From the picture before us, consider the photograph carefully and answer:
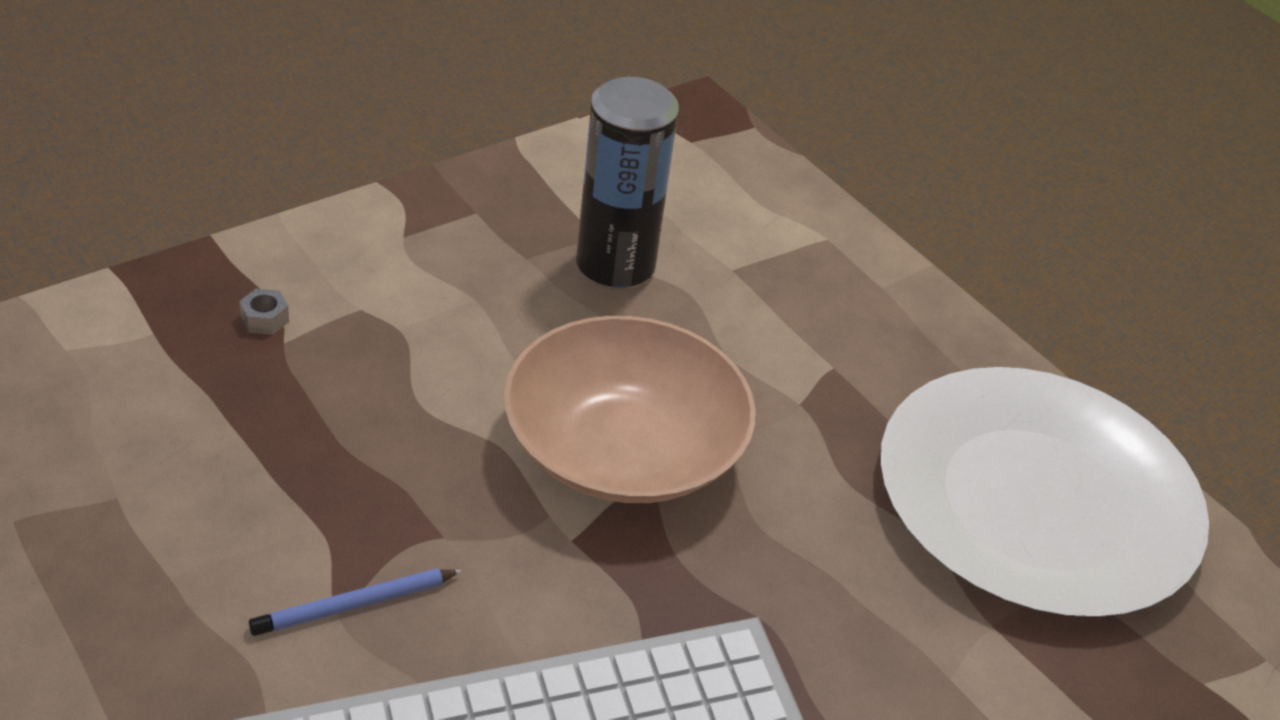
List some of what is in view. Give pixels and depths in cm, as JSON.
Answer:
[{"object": "bowl", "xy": [629, 408], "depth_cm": 91.4}, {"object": "pen", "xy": [349, 601], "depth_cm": 78.7}]

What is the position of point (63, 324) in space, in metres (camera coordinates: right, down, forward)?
(-0.348, -0.021, 0.921)

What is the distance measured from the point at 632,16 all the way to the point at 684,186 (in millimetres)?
1916

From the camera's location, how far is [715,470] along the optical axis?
33.83 inches

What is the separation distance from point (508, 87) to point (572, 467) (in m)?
1.923

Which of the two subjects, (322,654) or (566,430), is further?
(566,430)

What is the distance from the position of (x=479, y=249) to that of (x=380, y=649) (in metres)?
0.323

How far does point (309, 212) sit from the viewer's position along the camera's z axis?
1.021 meters

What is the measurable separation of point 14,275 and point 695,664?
1.759 meters

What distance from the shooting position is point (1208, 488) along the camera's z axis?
217.0 centimetres

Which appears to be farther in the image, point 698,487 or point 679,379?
point 679,379

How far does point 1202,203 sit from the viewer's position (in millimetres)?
2674

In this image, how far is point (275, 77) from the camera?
265.8 cm

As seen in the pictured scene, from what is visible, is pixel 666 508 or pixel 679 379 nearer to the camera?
pixel 666 508

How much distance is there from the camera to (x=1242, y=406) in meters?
2.303

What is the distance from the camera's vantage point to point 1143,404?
2.283m

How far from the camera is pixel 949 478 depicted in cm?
90.0

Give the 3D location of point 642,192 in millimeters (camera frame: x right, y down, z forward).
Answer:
(2, -103, 940)
